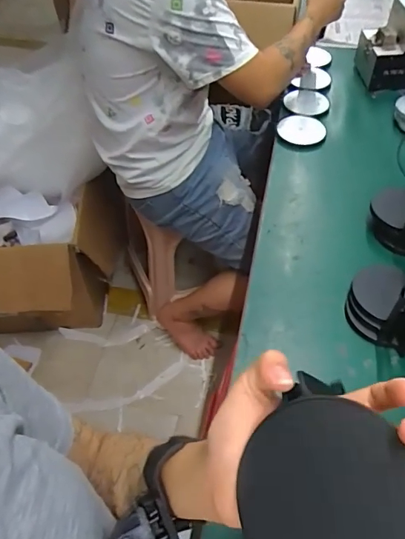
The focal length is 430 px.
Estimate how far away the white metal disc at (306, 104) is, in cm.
94.6
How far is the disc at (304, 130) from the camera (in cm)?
87.6
